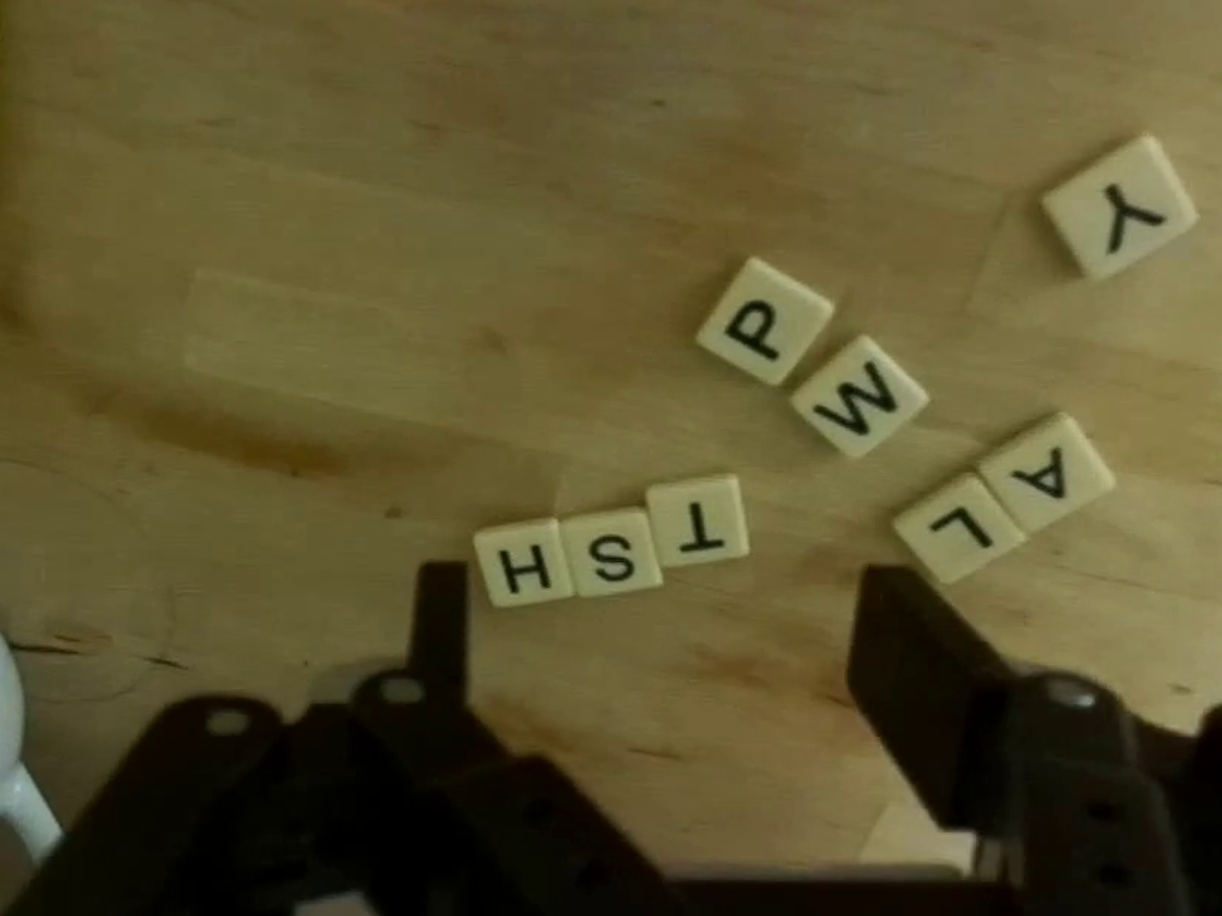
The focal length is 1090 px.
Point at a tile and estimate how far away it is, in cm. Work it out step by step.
Pixel: (613, 554)
Edges: (568, 563), (652, 542)
Apparent size = sqrt((652 - 568)^2 + (563 - 542)^2) = 87 px
Actual size ≈ 1.8 cm
Distance = focal length * actual size / apparent size = 1090 * 1.8 / 87 = 22.6 cm
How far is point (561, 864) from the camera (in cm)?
8.7
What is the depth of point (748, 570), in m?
0.235
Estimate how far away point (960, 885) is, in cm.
9.5
